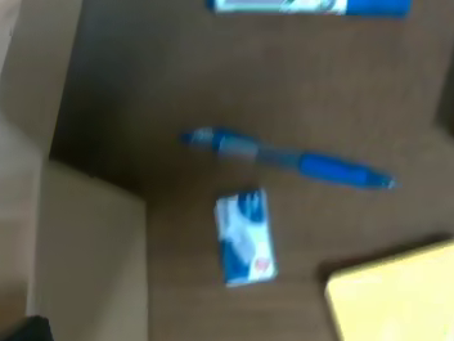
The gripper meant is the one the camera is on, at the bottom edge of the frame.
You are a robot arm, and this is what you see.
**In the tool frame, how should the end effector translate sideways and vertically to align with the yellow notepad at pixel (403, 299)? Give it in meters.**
0.080 right, 0.080 down

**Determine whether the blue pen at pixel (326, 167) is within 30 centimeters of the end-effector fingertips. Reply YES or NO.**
YES

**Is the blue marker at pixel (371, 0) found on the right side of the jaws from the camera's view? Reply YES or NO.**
YES

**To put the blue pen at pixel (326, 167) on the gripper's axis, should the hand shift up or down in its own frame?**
down

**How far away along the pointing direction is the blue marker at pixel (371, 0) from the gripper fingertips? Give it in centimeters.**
22.2

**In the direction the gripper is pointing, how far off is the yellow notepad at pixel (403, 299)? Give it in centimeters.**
10.8

